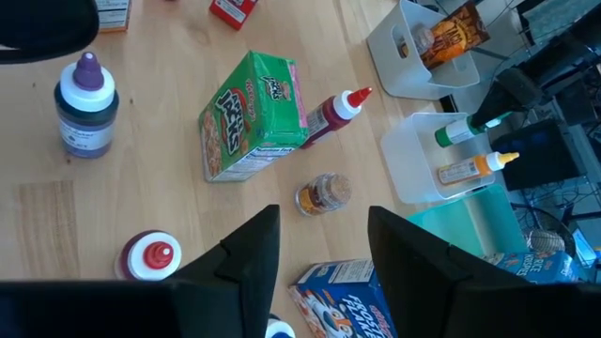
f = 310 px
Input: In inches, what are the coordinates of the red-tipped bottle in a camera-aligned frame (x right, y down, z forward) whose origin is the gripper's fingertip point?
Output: (1.0, -2.8, 8.3)
